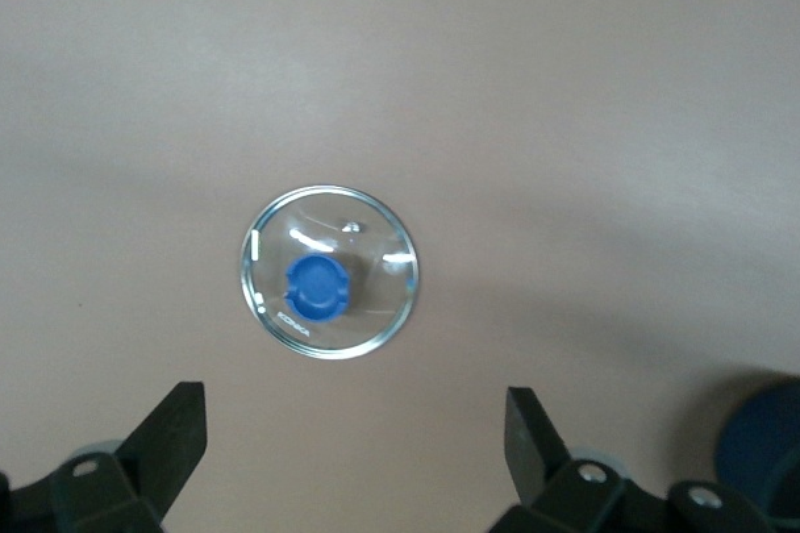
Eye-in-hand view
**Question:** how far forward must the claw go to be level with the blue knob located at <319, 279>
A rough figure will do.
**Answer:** 0.29 m

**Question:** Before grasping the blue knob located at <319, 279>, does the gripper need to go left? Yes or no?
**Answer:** yes

